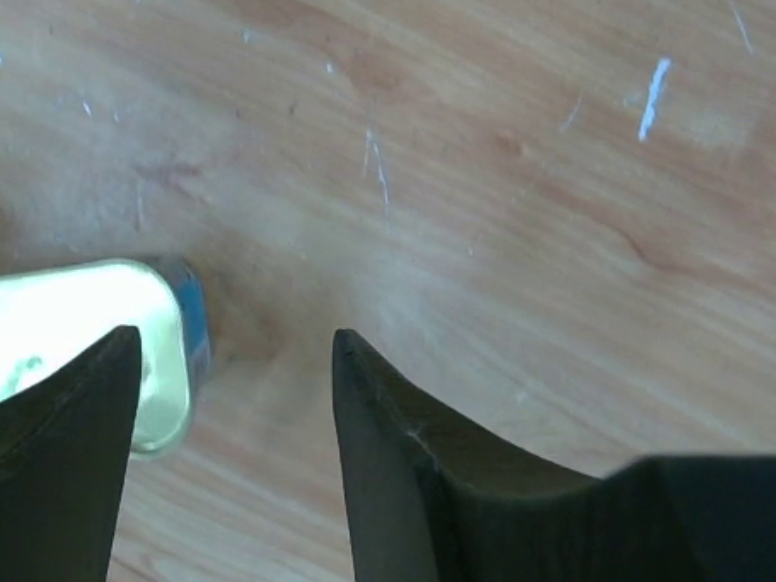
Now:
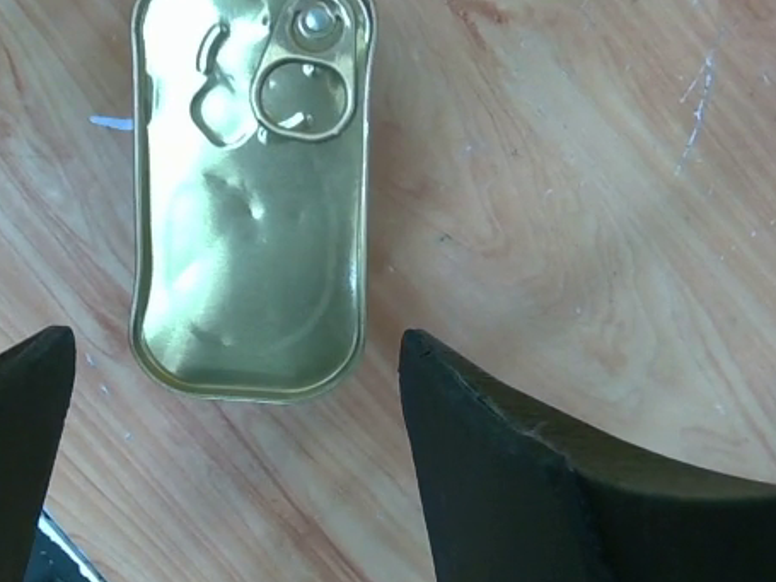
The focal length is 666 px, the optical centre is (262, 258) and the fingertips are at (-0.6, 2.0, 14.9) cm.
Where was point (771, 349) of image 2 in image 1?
[530, 333]
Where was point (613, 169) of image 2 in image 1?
[337, 249]
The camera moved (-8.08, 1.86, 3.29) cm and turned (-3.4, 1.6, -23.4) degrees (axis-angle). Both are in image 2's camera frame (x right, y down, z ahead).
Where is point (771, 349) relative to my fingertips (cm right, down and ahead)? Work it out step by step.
In image 1: (530, 333)
Lens distortion: small
Without the rotation = (530, 333) rotated by (3.4, -1.6, 23.4) degrees = (464, 388)
Disparity in x = 464 − 771 = -307 px
Pixels from centre = 464 − 262 = 202 px
Depth = (focal length × move right − pixels from centre × move ahead) ÷ disparity = (666 × (-8.08) − 202 × 3.29) ÷ (-307) = (-5381.28 − 664.58) ÷ (-307) = -6045.86 ÷ (-307) = 19.7 cm
Right of the camera ≈ 15.3 cm
Down from the camera ≈ 2.7 cm
From the fingertips = (right, down, depth) − fingertips = (15.3, 2.7, 19.7) − (-0.6, 2.0, 14.9) = (15.9, 0.7, 4.8) cm
Between the fingers? no
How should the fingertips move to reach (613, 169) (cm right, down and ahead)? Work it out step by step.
In image 1: (337, 249)
Lens distortion: small
Without the rotation = (337, 249) rotated by (3.4, -1.6, 23.4) degrees = (324, 237)
Disparity in x = 324 − 613 = -289 px
Pixels from centre = 324 − 262 = 62 px
Depth = (focal length × move right − pixels from centre × move ahead) ÷ disparity = (666 × (-8.08) − 62 × 3.29) ÷ (-289) = (-5381.28 − 203.98) ÷ (-289) = -5585.26 ÷ (-289) = 19.3 cm
Right of the camera = (x − centre x) × depth ÷ focal length = (613 − 262) × 19.3 ÷ 666 = 10.2 cm
Down from the camera = (y − centre y) × depth ÷ focal length = (169 − 258) × 19.3 ÷ 666 = -2.6 cm
From the fingertips = (right, down, depth) − fingertips = (10.2, -2.6, 19.3) − (-0.6, 2.0, 14.9) = (10.8, -4.6, 4.4) cm
Between the fingers? no
